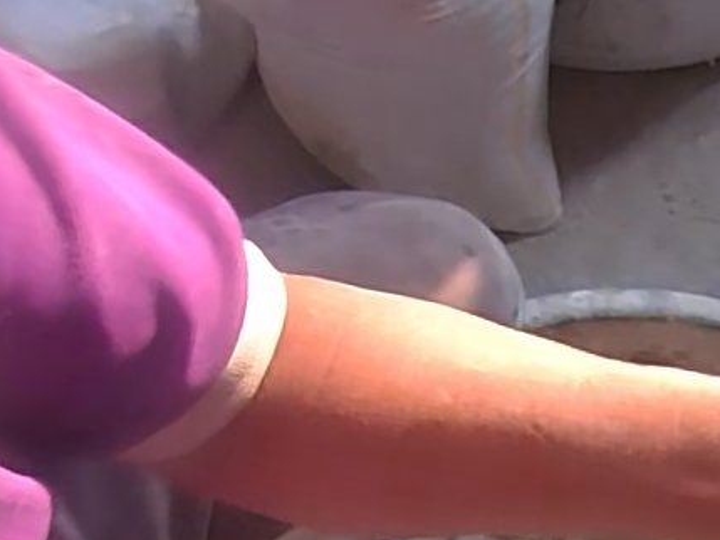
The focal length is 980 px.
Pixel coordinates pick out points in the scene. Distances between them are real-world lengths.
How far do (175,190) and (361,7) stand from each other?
0.403 m

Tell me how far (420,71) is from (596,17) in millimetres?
250

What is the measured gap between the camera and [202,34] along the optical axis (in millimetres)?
1011

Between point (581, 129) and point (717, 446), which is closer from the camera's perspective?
point (717, 446)

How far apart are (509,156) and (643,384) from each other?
22.11 inches

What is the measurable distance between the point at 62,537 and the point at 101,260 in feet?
0.725

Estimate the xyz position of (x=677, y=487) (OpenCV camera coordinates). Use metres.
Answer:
(0.108, 0.073, 0.330)

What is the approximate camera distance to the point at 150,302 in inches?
12.85

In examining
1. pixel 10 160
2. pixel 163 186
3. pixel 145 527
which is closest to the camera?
pixel 10 160

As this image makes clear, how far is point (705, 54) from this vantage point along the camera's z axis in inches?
38.60

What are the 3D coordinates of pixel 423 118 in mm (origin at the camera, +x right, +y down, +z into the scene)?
(54, -128, 812)

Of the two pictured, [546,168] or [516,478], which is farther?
[546,168]

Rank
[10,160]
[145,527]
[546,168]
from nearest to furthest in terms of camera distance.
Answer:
[10,160] → [145,527] → [546,168]

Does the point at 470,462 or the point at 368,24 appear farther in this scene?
the point at 368,24

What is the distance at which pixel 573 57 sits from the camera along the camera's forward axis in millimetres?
977

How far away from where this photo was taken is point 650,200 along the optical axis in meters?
0.946

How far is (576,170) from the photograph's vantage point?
96.8 cm

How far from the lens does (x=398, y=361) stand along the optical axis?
1.197 feet

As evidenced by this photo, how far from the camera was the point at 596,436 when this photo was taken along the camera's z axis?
1.116 ft

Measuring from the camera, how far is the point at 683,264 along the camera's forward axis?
920mm

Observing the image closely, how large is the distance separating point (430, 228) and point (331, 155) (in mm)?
401

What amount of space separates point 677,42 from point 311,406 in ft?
2.305

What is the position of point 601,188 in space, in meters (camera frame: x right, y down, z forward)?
(0.243, -0.082, 0.961)
